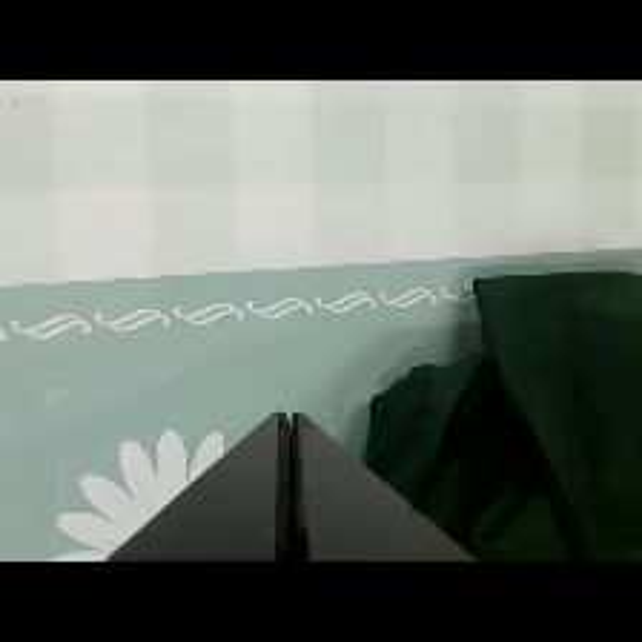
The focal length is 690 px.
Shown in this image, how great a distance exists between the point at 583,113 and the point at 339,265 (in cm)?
16.7

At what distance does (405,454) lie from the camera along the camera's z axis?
1.084 ft

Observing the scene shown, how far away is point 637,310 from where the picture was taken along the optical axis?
14.29 inches

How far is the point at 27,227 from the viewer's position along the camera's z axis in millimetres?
292

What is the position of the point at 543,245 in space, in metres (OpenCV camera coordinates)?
(0.134, -0.048, 0.380)

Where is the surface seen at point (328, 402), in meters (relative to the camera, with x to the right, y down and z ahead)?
(0.014, 0.035, 0.346)

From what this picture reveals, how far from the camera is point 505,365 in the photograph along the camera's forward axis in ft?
1.120

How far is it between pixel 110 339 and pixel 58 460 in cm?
5.8

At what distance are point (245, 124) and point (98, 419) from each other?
0.495 feet

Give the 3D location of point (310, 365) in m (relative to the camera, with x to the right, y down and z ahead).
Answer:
(0.006, 0.016, 0.341)

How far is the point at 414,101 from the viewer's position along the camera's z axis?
0.346 meters

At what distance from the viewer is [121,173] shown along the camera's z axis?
11.94 inches

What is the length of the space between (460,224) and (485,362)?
74mm

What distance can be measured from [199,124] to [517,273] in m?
0.187

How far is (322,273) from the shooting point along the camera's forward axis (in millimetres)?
339

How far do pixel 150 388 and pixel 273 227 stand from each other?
95mm

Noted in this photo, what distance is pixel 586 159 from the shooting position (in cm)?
38.4

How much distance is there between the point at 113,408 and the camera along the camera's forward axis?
12.22 inches
